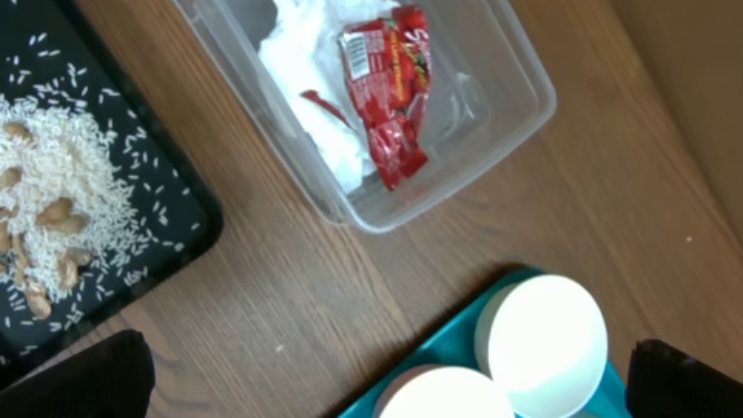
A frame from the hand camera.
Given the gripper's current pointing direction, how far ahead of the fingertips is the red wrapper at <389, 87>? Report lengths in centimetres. 31.5
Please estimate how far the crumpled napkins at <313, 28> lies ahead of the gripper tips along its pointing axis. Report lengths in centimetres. 31.3
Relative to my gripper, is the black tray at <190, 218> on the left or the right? left
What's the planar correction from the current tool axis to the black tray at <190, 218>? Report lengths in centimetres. 15.0 left / 11.5 down
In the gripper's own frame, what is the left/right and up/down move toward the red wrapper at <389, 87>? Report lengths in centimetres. 0.2 left / 3.4 down
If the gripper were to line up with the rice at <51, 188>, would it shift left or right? left
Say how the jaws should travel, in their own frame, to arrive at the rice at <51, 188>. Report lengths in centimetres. 22.7 left / 7.8 down / 22.5 forward
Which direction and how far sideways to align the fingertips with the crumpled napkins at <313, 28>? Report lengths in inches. 2.3 left
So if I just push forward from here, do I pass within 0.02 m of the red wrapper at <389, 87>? No.
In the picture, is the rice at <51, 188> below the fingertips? No.
